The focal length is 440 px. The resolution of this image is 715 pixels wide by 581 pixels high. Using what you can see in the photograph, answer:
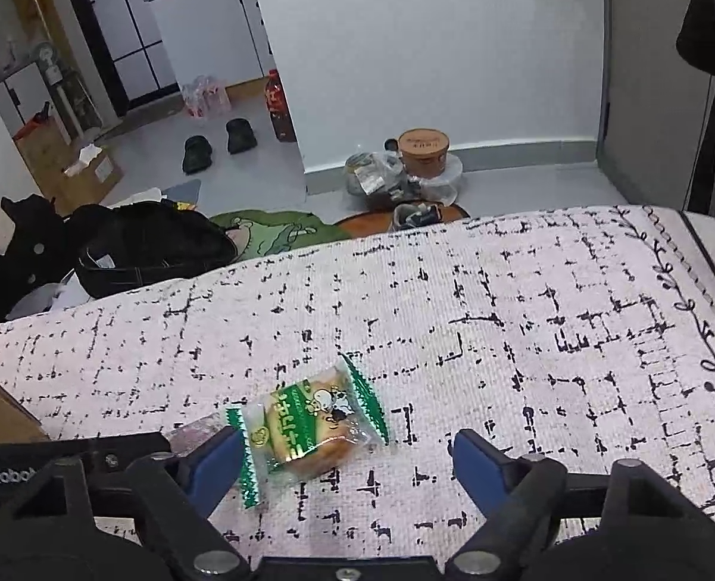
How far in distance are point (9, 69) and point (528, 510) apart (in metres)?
3.122

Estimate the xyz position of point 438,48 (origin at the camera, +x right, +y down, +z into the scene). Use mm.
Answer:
(216, -650, 1050)

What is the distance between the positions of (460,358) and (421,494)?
0.078 m

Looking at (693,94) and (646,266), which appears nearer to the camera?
(646,266)

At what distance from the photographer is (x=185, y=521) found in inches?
2.47

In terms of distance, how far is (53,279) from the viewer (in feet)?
3.858

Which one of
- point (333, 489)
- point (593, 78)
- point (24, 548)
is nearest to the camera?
point (24, 548)

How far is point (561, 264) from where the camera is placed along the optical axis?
0.276 meters

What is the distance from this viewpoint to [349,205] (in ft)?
4.098

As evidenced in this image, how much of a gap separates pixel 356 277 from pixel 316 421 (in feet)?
0.407

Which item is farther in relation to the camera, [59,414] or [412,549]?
[59,414]

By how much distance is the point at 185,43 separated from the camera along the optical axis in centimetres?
201.0

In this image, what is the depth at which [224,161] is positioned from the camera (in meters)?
1.655

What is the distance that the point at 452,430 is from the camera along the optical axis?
215 millimetres

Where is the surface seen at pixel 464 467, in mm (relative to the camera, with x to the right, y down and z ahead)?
(31, 50, 118)

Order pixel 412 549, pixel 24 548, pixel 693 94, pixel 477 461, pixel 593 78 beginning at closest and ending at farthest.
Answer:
pixel 24 548 → pixel 477 461 → pixel 412 549 → pixel 693 94 → pixel 593 78

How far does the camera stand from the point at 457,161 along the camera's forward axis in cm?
117.9

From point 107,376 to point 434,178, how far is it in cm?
99.9

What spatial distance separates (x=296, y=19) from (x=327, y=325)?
101.6cm

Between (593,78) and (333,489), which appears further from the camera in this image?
(593,78)

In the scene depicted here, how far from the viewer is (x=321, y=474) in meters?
0.214

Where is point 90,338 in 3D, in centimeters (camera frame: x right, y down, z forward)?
(-23.2, 3.8, 33.6)

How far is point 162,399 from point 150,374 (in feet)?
0.097
